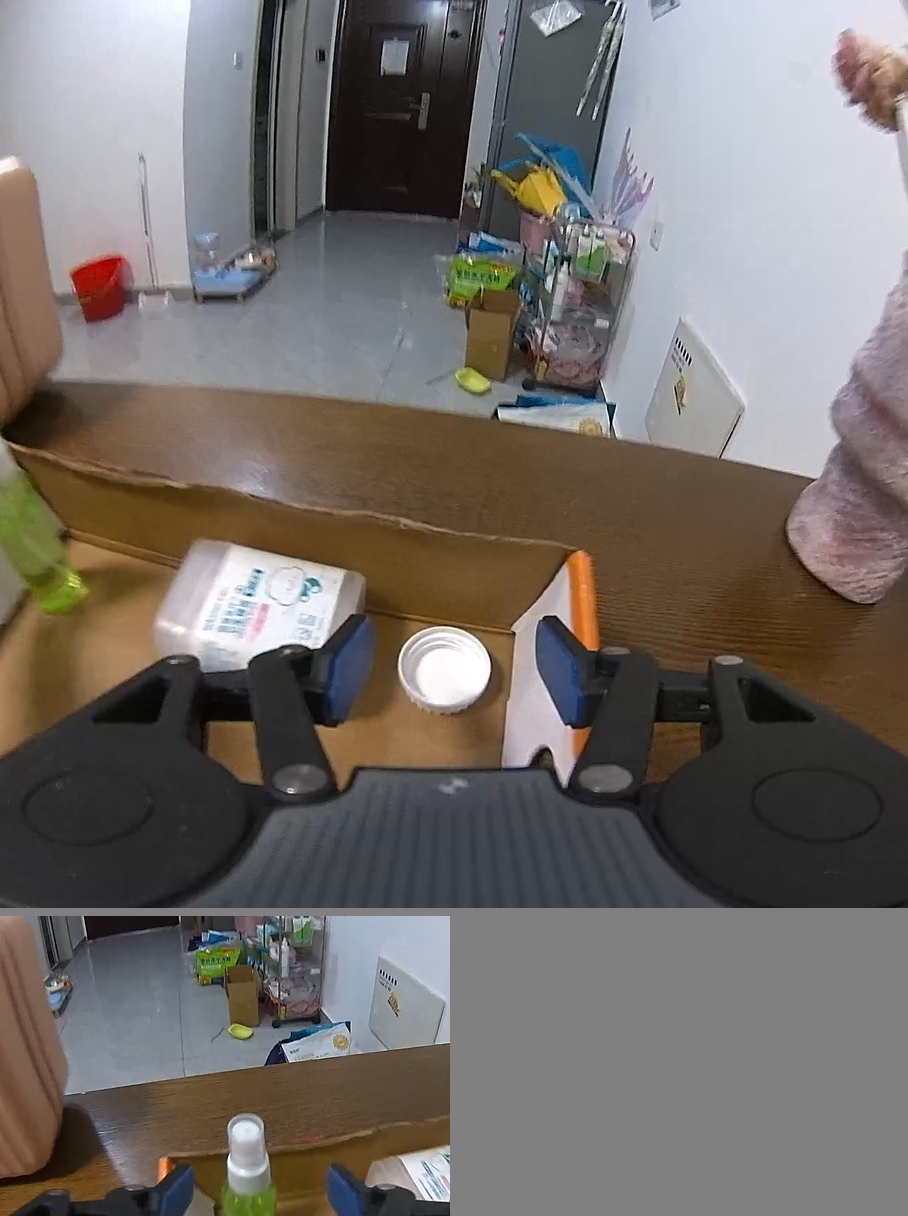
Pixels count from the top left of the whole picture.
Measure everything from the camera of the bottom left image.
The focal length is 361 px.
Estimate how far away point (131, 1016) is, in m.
2.195
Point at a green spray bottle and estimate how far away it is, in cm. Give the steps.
Position in the image: (249, 1214)
Opposite edges: (222, 1191), (275, 1191)
Span in pixels = 275 - 222 = 53 px
Physical span ≈ 3.0 cm
Depth = focal length · physical span / span in pixels = 361 · 3.0 / 53 = 20.4 cm
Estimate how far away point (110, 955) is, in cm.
329.6
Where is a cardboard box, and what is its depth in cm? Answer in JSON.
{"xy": [359, 1141], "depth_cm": 25.3}
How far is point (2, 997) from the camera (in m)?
0.208
